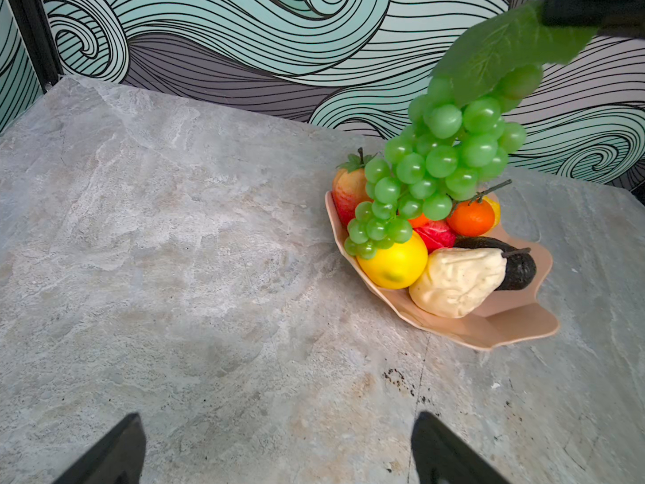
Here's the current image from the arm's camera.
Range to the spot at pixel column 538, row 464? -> 11.2 in
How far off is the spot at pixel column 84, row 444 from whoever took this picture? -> 7.1 in
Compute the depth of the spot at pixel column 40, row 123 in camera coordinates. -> 13.9 in
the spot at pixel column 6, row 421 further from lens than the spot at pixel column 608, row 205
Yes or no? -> no
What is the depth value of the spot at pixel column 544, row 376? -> 13.8 in
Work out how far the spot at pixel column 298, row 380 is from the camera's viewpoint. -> 10.2 in
